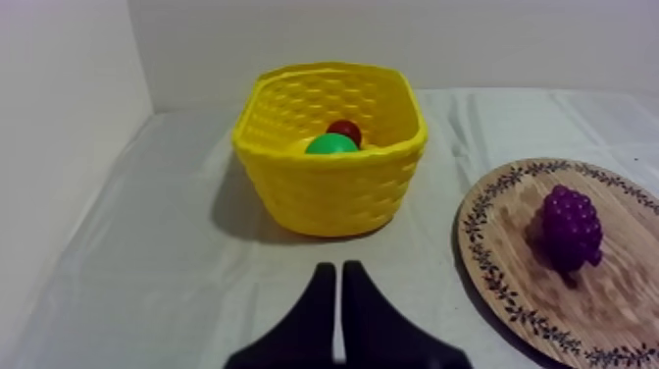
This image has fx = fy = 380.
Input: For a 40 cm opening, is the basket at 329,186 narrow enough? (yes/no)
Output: yes
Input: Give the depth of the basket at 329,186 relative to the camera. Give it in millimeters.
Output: The basket at 329,186 sits 354 mm from the camera.
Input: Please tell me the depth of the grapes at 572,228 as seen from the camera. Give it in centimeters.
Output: The estimated depth of the grapes at 572,228 from the camera is 30.0 cm.
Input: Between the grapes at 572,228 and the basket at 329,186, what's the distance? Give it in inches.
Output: The 3D distance between the grapes at 572,228 and the basket at 329,186 comes to 9.3 in.
